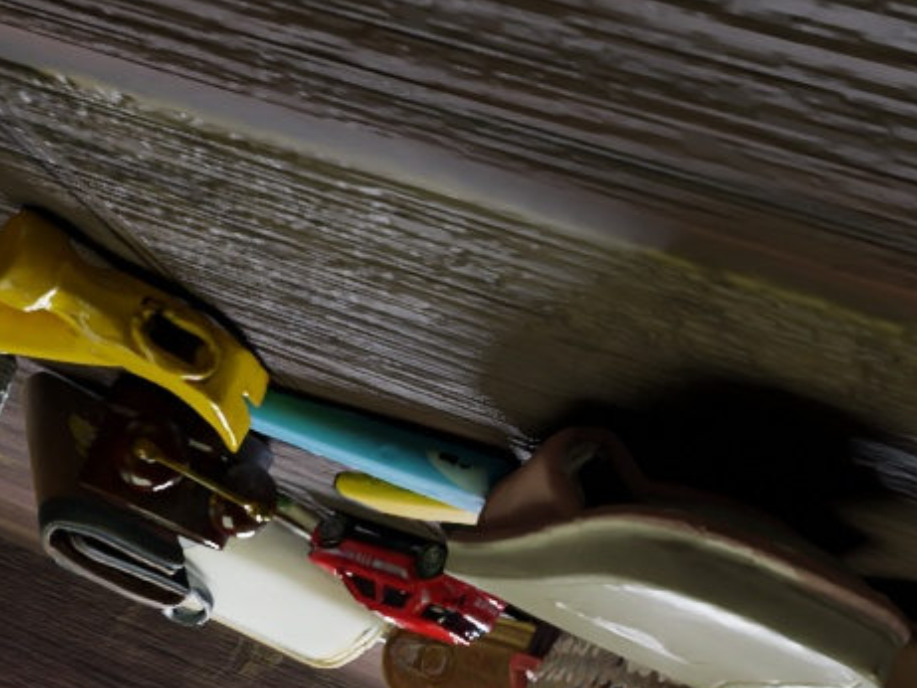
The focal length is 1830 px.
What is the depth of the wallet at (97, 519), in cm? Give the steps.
Endpoints: (33, 374), (167, 612)
Physical span ≈ 13.6 cm
Span in pixels = √((167 − 33)² + (612 − 374)²) = 273 px
Depth = focal length × physical span ÷ span in pixels = 1830 × 13.6 ÷ 273 = 91.2 cm
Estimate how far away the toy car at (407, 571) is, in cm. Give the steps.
Endpoints: (320, 521), (489, 632)
Physical span ≈ 10.6 cm
Span in pixels = √((489 − 320)² + (632 − 521)²) = 202 px
Depth = focal length × physical span ÷ span in pixels = 1830 × 10.6 ÷ 202 = 96.0 cm
